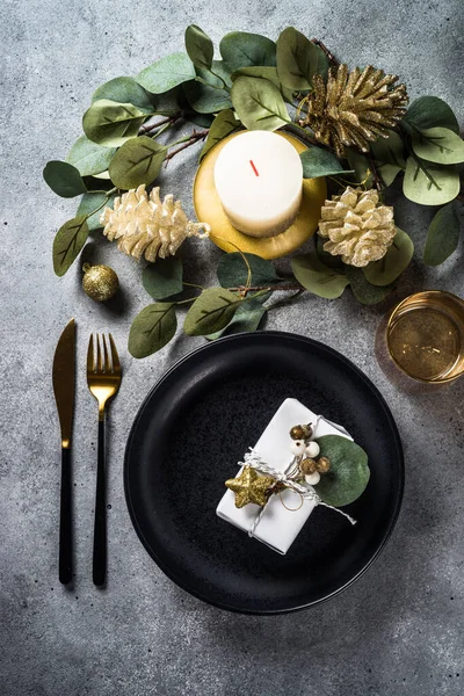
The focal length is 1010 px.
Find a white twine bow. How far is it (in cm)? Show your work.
Location: (288, 484)
Edges: (239, 462), (355, 523)
Size in pixels = √((355 - 239)² + (523 - 462)²) = 131 px
Real size ≈ 10.8 cm
Depth = focal length × real size / size in pixels = 1010 × 10.8 / 131 = 83.3 cm
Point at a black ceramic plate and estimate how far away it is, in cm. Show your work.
Location: (212, 450)
Edges: (247, 334), (261, 613)
Size in pixels = √((261 - 247)² + (613 - 334)²) = 279 px
Real size ≈ 23.9 cm
Depth = focal length × real size / size in pixels = 1010 × 23.9 / 279 = 86.5 cm
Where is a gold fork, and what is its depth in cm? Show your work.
Location: (101, 392)
Edges: (99, 585), (103, 334)
Size in pixels = √((103 - 99)² + (585 - 334)²) = 251 px
Real size ≈ 22.5 cm
Depth = focal length × real size / size in pixels = 1010 × 22.5 / 251 = 90.5 cm
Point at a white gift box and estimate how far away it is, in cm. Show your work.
Location: (278, 459)
Edges: (259, 539), (303, 405)
Size in pixels = √((303 - 259)² + (539 - 405)²) = 141 px
Real size ≈ 11.7 cm
Depth = focal length × real size / size in pixels = 1010 × 11.7 / 141 = 83.8 cm
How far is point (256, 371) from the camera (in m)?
0.88
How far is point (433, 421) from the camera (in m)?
0.91
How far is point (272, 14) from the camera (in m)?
0.92
